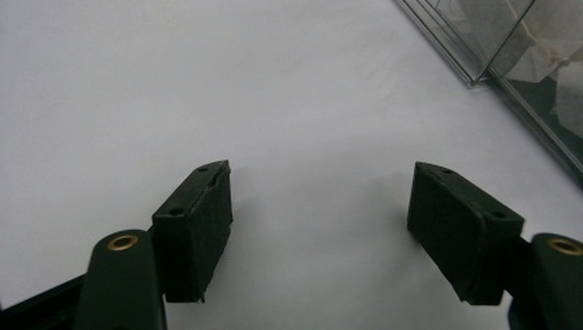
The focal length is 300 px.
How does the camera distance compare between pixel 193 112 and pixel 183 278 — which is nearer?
pixel 183 278

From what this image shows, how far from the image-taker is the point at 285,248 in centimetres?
10.3

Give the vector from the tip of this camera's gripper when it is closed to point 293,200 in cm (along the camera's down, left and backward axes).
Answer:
(0.6, 0.9, 0.1)

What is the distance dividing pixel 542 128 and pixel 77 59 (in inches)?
8.63

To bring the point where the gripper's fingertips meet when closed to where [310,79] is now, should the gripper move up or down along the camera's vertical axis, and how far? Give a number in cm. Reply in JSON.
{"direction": "up", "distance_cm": 4.9}

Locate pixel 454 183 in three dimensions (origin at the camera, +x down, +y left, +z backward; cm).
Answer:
(0.5, -4.2, -7.6)

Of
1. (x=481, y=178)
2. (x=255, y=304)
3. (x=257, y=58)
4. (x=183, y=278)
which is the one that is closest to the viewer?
(x=183, y=278)

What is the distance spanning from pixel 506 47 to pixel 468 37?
0.076 ft

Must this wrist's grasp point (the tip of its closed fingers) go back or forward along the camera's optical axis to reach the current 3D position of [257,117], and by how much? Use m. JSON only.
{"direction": "forward", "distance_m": 0.018}

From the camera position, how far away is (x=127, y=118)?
0.436 ft

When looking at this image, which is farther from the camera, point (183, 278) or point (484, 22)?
point (484, 22)

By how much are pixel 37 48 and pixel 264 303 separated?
0.578ft

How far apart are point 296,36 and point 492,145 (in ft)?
0.35

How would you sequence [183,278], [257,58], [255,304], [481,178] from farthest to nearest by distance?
[257,58] → [481,178] → [255,304] → [183,278]

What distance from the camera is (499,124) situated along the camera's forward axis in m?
0.13

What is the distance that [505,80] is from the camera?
131 millimetres

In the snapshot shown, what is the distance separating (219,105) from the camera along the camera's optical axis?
136mm

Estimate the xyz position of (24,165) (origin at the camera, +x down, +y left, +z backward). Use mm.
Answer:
(0, 110, -121)

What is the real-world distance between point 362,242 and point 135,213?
0.08 meters

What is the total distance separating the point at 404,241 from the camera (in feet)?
0.34

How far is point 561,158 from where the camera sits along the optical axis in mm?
117

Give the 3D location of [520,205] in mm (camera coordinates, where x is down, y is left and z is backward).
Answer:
(15, -85, -110)

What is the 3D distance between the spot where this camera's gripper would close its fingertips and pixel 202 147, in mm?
50

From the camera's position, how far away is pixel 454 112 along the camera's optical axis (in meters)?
0.13

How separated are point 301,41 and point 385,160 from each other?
80 mm

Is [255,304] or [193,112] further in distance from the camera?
[193,112]

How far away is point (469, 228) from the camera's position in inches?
2.57
